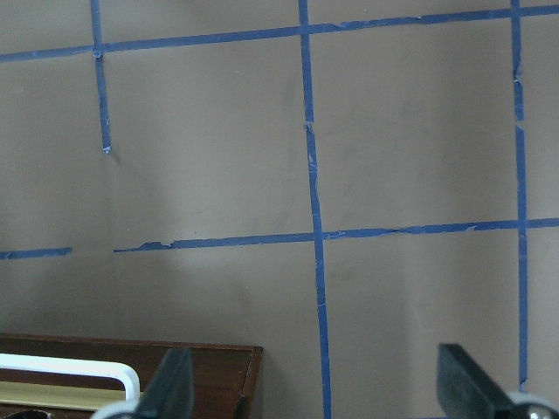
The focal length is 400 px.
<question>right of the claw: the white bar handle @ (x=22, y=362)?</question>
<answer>no</answer>
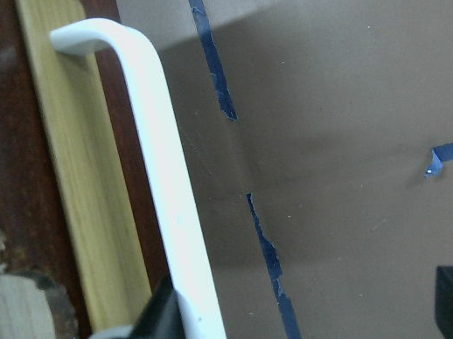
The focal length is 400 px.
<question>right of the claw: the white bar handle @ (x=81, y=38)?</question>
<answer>no</answer>
